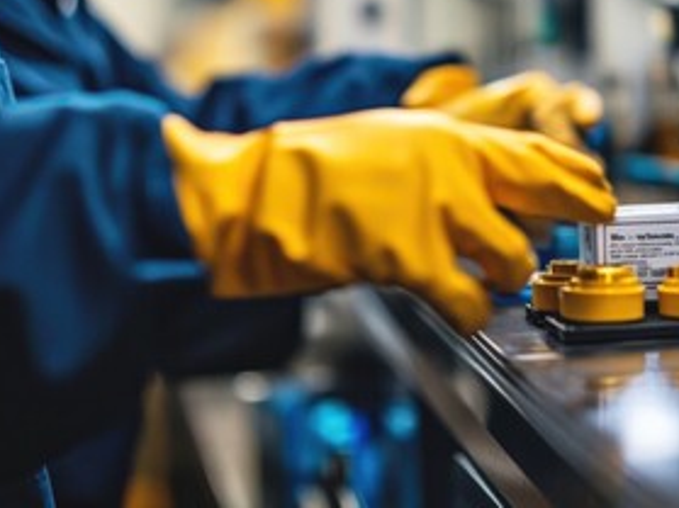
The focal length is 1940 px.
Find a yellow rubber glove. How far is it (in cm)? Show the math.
Position in the image: (376, 202)
Endpoints: (181, 202), (614, 207)
Size in pixels = √((614 − 181)² + (207 − 202)²) = 433 px
Physical size ≈ 20.6 cm
Distance = focal length × physical size ÷ size in pixels = 1940 × 20.6 ÷ 433 = 92.3 cm
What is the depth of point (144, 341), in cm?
90.6
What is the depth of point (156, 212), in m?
0.900
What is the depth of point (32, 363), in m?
0.880
